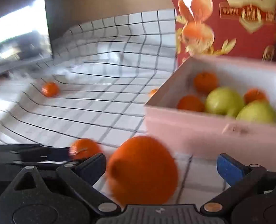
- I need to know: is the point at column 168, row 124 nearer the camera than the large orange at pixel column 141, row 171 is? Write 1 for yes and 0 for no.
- 0
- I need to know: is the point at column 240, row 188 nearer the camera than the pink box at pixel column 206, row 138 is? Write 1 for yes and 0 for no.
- 1
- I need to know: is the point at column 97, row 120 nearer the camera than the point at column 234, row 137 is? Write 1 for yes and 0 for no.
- 0
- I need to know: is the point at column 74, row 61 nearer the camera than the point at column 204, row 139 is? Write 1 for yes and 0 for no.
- 0
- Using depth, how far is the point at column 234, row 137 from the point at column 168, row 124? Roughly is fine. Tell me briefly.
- Just about 8 centimeters.
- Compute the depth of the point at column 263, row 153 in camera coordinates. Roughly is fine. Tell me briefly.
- Close to 16 centimeters.
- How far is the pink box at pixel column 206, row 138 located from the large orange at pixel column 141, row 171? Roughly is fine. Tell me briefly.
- 10 centimeters
